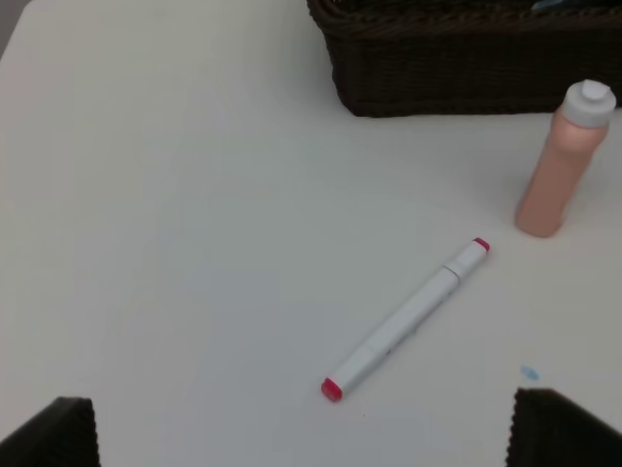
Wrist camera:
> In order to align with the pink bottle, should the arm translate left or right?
Right
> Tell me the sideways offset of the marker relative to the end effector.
Right: 2.7 inches
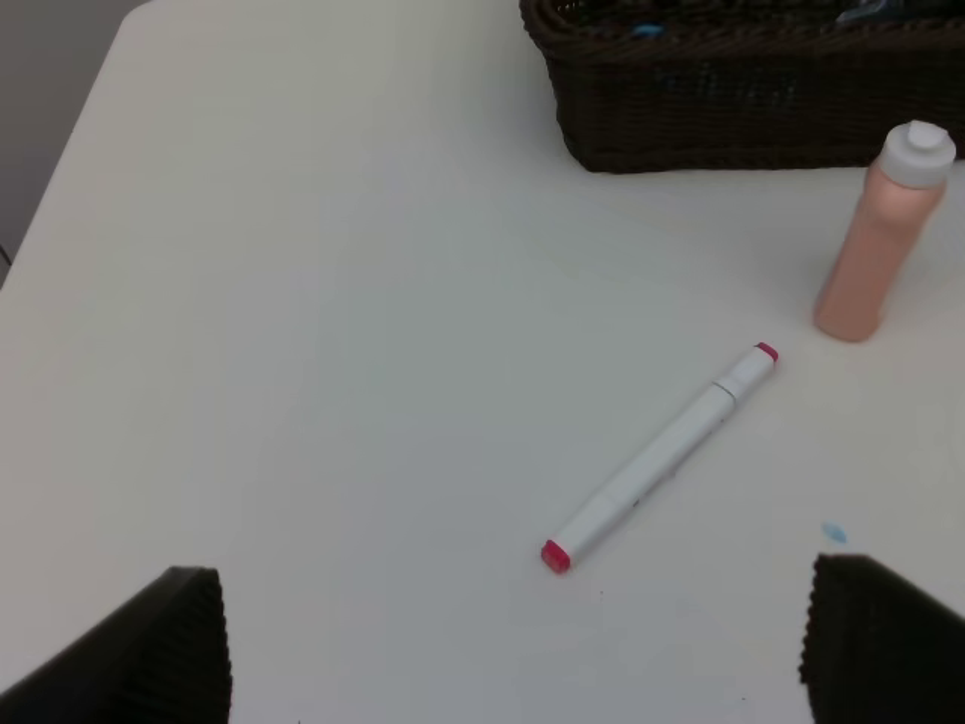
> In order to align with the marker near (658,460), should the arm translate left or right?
Right
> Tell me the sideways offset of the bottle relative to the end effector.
Right: 7.0 inches
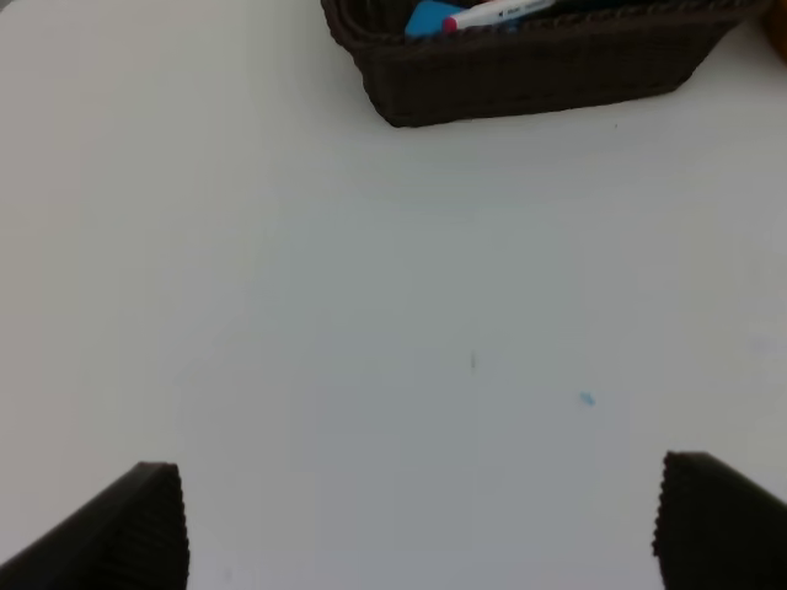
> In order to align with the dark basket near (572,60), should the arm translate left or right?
Right
